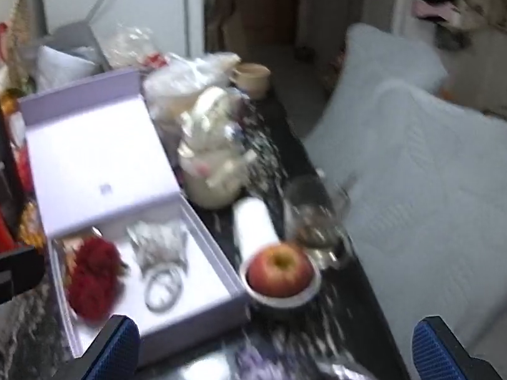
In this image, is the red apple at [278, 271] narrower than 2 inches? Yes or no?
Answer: No.
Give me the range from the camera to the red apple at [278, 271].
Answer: About 17.7 inches.
